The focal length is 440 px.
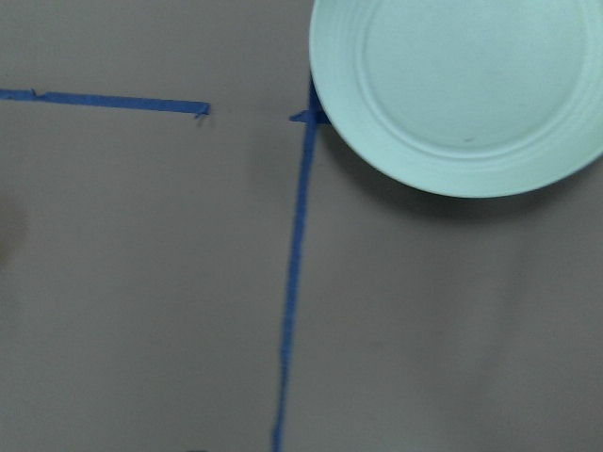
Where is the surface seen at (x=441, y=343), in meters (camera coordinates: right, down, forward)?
(0.104, 0.089, 0.328)

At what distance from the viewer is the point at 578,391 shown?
0.306 meters

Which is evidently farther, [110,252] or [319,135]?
[110,252]

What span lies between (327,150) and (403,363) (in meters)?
0.176

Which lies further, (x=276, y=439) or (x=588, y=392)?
(x=276, y=439)

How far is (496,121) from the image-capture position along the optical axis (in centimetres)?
31.4

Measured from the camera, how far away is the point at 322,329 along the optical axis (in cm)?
34.9

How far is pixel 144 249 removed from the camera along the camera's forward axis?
38.7 centimetres

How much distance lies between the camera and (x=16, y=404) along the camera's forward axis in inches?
16.50

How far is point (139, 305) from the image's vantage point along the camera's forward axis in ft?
1.275

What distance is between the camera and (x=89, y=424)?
400 millimetres

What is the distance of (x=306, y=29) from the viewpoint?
35.3cm

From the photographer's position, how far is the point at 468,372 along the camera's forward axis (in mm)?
323

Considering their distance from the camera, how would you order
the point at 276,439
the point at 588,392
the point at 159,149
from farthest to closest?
the point at 159,149
the point at 276,439
the point at 588,392

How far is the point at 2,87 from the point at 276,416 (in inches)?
15.93

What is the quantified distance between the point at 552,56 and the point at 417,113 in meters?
0.099

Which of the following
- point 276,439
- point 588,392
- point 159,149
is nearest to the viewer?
point 588,392

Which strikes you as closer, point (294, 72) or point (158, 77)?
point (294, 72)

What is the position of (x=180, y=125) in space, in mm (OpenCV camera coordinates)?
(-106, -86, 378)

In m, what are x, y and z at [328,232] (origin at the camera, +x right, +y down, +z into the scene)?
(0.020, 0.006, 0.348)

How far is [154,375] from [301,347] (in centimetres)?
13.9

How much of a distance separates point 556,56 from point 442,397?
0.855 feet

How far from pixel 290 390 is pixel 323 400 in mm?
28
